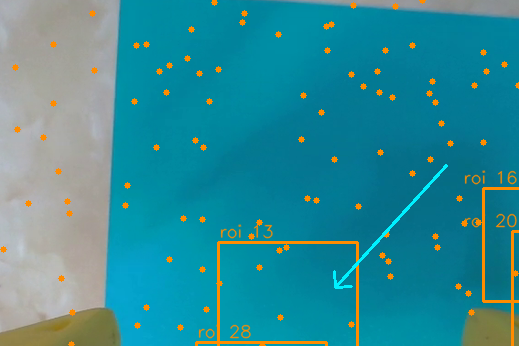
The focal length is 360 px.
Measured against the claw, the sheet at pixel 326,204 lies right.
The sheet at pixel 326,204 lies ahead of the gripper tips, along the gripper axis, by one inch.
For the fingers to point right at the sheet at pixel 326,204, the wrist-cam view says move up.
